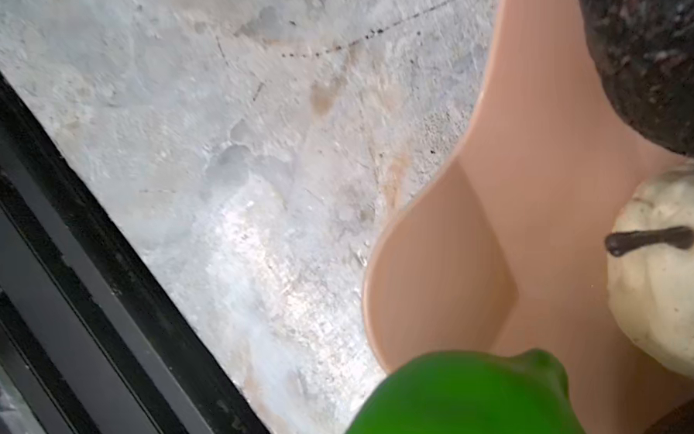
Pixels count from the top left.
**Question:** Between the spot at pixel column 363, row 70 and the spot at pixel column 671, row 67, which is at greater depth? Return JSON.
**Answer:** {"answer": "spot at pixel column 363, row 70"}

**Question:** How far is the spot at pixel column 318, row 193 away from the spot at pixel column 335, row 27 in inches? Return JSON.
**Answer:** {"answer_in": 2.4}

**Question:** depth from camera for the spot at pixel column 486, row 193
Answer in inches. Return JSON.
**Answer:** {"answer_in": 5.7}

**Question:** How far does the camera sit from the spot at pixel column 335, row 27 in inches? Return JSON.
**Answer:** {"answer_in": 8.3}

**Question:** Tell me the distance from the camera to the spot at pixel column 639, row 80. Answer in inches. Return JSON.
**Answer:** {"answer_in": 4.0}

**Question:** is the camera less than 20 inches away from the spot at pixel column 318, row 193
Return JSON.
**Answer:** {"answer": true}

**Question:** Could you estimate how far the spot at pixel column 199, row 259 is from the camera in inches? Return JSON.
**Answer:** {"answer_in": 8.8}

